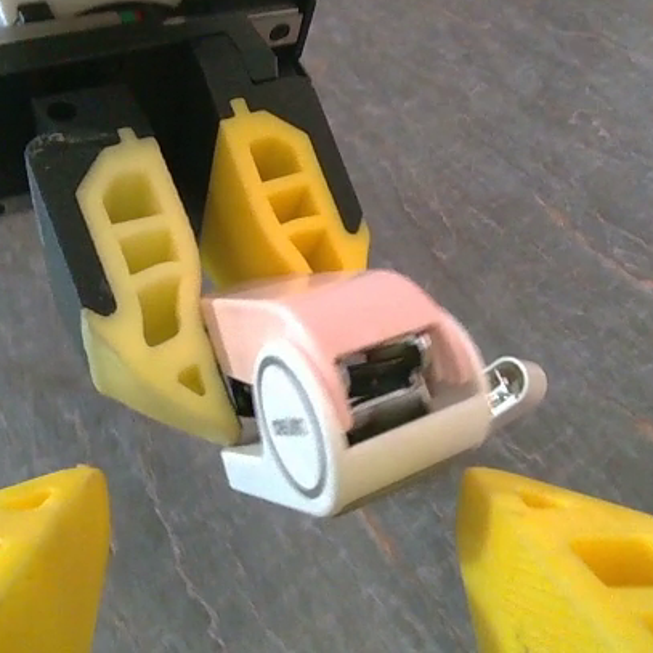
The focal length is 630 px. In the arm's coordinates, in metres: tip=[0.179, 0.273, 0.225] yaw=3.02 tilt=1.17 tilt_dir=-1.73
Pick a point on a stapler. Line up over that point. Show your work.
Stapler: pixel (348, 389)
Spot straight below the gripper: (284, 498)
Gap right in the picture ≈ 0.007 m
Gap up in the picture ≈ 0.009 m
Picture right, in the arm's axes = (cos(yaw), sin(yaw)) = (cos(3.02), sin(3.02)) = (-0.993, 0.121)
Picture up, in the arm's axes = (-sin(yaw), cos(yaw)) = (-0.121, -0.993)
Move = gap right · picture right + gap up · picture up = 0.007 · (-0.993, 0.121) + 0.009 · (-0.121, -0.993) = (-0.008, -0.008) m
Goal = tip + move = (0.179, 0.273) + (-0.008, -0.008) = (0.171, 0.265) m
Length of the move = √((-0.008)² + (-0.008)²) = 0.011 m
Lined up to begin with (within 0.02 m)? 0.011 < 0.02, so yes
